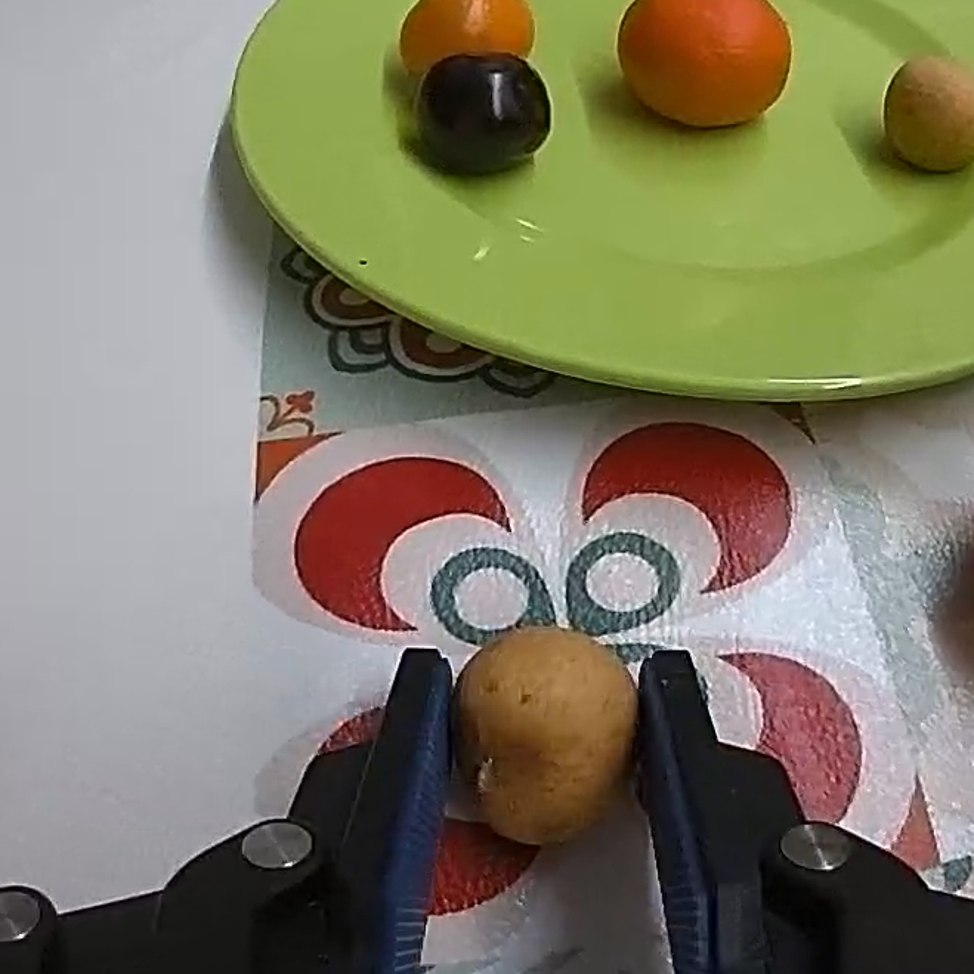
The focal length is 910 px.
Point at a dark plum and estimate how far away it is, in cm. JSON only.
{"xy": [485, 114], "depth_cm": 17.7}
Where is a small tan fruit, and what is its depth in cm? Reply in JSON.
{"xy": [546, 732], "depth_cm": 10.5}
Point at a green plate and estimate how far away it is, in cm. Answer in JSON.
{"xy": [702, 312], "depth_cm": 15.4}
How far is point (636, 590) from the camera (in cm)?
14.2
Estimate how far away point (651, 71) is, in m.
0.188
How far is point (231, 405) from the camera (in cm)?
16.3
